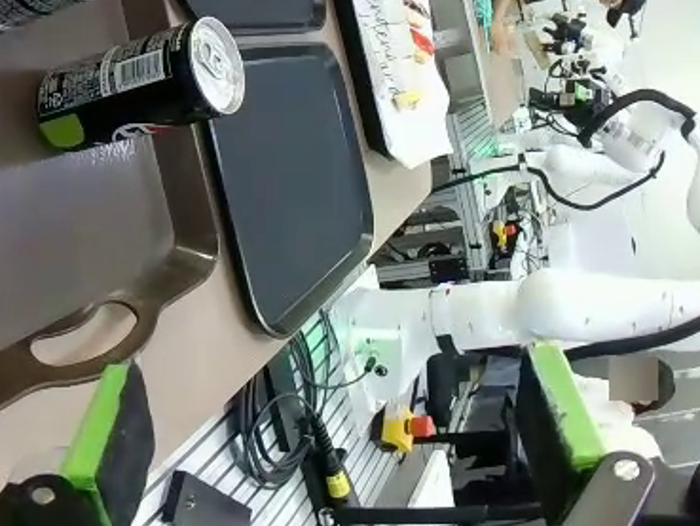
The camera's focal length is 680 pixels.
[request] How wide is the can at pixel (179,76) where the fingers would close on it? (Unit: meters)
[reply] around 0.048 meters
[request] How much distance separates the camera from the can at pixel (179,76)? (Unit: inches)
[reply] around 12.9 inches
